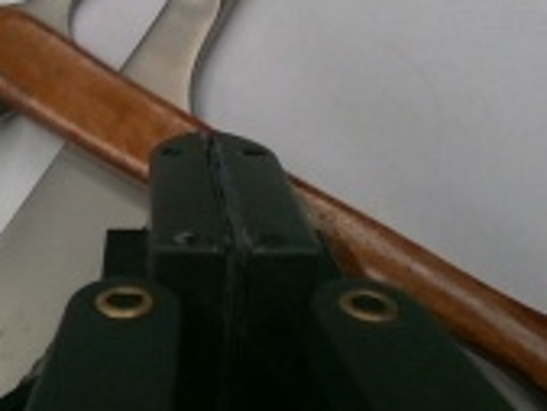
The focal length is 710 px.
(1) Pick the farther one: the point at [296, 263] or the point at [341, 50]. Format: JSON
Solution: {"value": "point at [341, 50]"}
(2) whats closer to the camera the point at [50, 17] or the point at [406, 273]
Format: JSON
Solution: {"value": "point at [406, 273]"}
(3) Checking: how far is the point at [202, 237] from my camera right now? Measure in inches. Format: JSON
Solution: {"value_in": 3}
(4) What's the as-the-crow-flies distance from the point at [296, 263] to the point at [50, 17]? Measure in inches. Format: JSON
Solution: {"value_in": 3}
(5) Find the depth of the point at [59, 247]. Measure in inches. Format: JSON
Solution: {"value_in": 4}
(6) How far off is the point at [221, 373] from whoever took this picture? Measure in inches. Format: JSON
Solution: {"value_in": 3}
